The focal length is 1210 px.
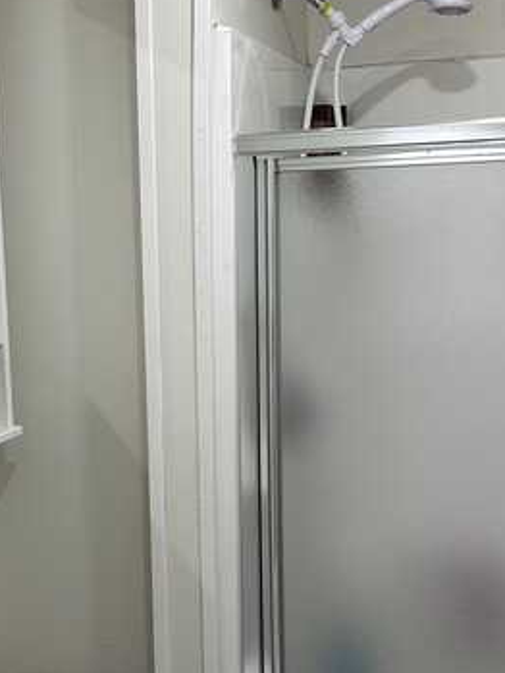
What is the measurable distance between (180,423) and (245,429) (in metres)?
0.13

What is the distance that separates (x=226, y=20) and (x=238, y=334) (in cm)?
54

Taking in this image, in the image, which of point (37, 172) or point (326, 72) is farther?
point (326, 72)

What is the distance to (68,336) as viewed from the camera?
227 cm

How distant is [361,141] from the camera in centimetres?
213

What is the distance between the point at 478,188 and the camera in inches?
82.8

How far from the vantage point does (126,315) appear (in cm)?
223

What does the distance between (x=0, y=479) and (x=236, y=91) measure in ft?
2.82

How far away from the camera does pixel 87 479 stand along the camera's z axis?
7.49ft

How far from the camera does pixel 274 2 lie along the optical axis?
8.02 ft

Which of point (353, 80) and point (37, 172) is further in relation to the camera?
point (353, 80)

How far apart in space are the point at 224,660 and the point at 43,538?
0.43 metres

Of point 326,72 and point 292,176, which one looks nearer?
point 292,176

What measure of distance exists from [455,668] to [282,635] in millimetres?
328

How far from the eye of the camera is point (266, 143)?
217 cm

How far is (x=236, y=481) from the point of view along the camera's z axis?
7.13 ft

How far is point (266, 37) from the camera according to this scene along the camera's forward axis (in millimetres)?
2413

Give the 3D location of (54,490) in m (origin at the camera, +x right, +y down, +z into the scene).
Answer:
(-0.38, 0.30, 2.30)

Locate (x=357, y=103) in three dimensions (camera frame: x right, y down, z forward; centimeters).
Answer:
(23, -50, 271)

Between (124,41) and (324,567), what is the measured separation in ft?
3.36

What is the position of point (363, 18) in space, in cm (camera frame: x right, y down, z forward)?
(23, -68, 267)
